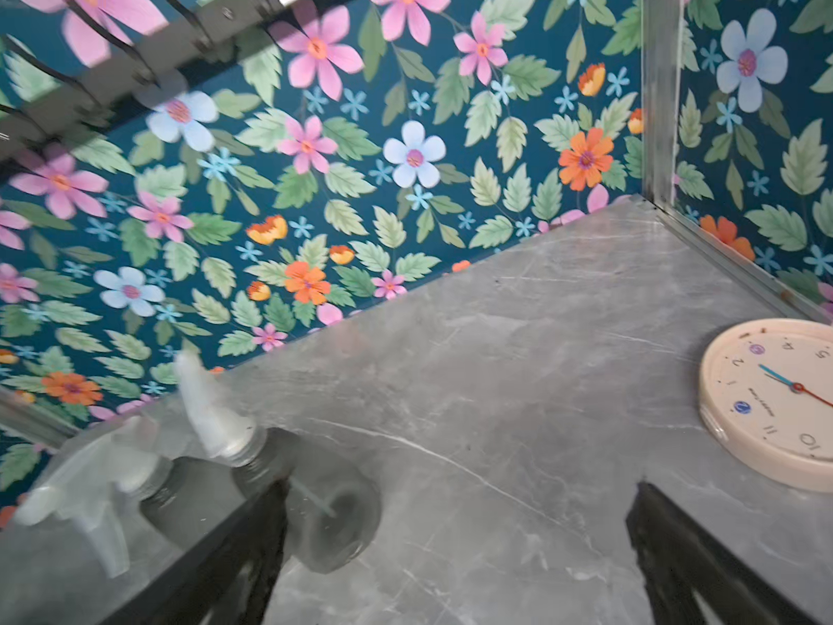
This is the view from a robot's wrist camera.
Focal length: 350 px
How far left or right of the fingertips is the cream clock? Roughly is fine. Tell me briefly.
About 26 centimetres to the right, I think.

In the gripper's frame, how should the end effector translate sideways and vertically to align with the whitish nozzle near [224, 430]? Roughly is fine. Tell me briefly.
Go 16 centimetres to the left and 10 centimetres down.

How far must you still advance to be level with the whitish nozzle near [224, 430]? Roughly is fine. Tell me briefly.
12 centimetres in the pointing direction.

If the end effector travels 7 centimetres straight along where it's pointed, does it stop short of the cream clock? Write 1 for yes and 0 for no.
1

